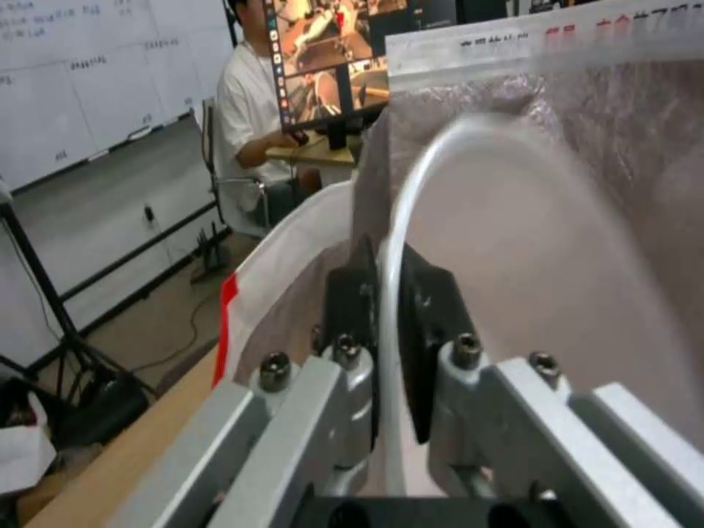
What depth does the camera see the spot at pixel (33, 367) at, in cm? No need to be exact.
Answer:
Around 228cm
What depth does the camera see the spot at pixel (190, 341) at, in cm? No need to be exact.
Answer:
Around 223cm
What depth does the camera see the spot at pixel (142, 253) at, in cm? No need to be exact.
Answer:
Around 265cm
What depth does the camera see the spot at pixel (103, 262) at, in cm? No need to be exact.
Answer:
Around 249cm
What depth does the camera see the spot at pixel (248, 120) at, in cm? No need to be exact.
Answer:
Around 176cm
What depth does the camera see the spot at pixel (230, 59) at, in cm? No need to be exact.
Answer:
Around 179cm
